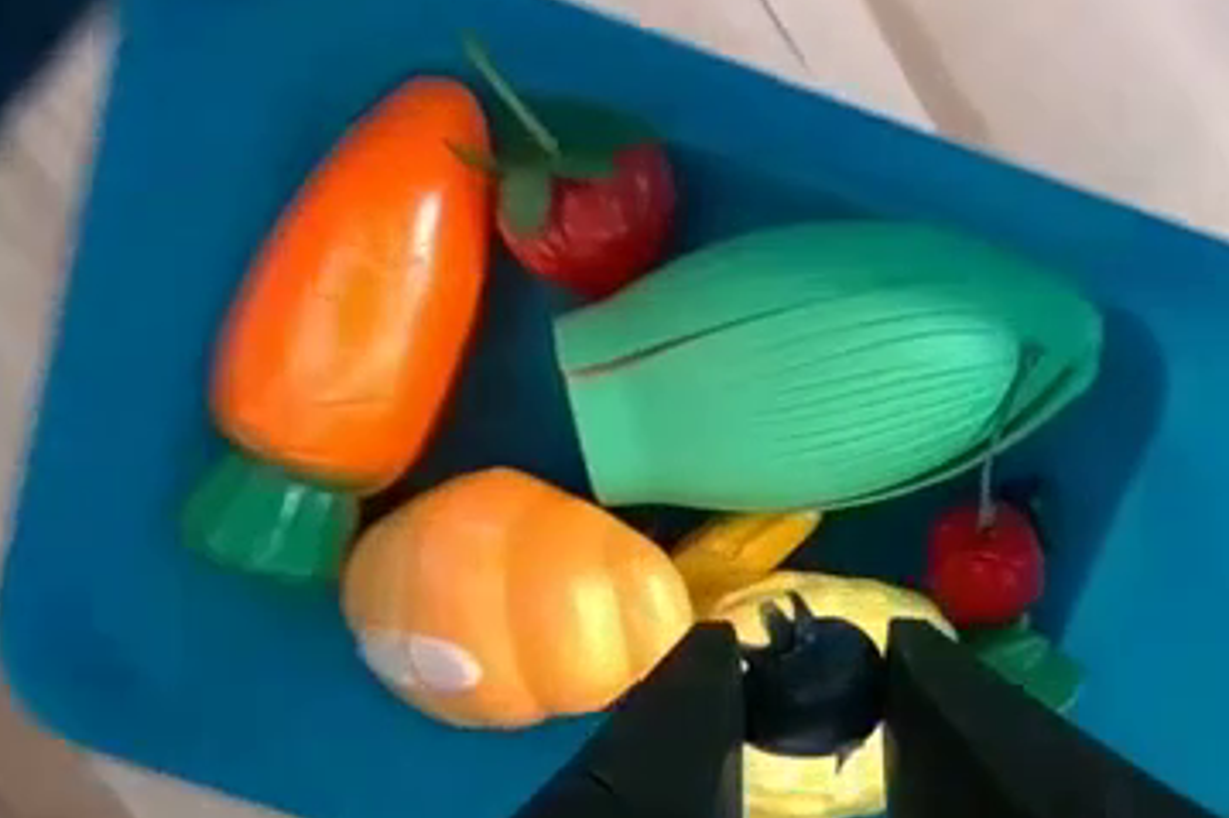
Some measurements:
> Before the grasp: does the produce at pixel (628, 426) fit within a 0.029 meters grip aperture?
no
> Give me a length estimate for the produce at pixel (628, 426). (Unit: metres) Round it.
0.09 meters
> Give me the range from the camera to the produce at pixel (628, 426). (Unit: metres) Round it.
0.18 meters
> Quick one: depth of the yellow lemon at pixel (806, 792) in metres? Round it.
0.18 meters
